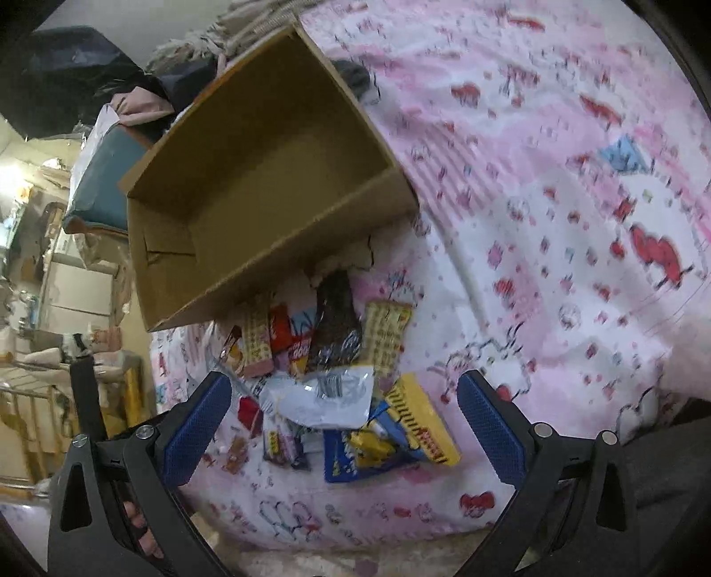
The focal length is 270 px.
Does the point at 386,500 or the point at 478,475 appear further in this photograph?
the point at 386,500

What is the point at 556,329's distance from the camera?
14.2 centimetres

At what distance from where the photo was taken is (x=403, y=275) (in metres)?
0.211

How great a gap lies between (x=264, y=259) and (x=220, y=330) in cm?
17.1

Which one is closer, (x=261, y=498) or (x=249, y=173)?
(x=261, y=498)

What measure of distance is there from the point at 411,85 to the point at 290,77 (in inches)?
4.96

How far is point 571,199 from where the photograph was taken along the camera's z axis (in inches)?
5.46

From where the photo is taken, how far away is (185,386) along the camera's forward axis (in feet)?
1.043

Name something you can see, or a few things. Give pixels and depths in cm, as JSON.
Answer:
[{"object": "box", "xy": [267, 178], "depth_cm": 27.8}]

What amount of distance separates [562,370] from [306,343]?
200 millimetres

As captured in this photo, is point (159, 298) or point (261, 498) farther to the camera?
point (159, 298)

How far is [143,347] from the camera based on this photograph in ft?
4.648

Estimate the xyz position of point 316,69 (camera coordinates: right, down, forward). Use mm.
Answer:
(-28, -223, 201)

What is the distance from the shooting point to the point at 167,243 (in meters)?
0.292

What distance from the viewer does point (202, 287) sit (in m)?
0.321

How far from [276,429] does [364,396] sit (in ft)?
0.346

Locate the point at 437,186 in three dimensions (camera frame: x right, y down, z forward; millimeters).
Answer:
(76, -90, 205)

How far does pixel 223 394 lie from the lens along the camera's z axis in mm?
103
